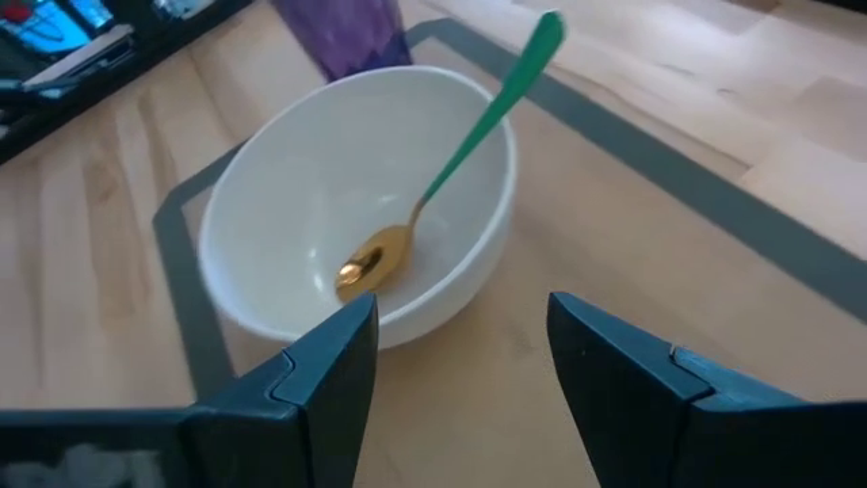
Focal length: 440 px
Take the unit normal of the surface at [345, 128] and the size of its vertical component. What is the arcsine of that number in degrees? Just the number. 34
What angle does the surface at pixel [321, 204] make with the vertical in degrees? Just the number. 38
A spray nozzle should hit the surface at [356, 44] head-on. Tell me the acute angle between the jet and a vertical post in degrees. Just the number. 84
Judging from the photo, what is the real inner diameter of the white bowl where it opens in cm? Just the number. 13.9
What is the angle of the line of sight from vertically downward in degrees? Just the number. 36
